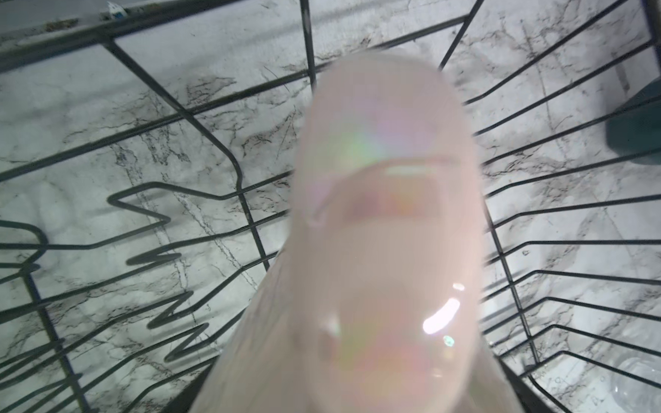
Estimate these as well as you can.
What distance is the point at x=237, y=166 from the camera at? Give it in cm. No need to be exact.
Approx. 21 cm
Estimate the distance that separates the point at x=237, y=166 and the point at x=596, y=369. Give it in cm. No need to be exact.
Approx. 40 cm
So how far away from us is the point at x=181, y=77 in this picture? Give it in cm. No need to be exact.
Approx. 21 cm
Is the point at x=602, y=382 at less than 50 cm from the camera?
Yes
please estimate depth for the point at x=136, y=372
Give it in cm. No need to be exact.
Approx. 20 cm
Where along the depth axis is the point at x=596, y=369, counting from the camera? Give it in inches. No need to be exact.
Approx. 9 in
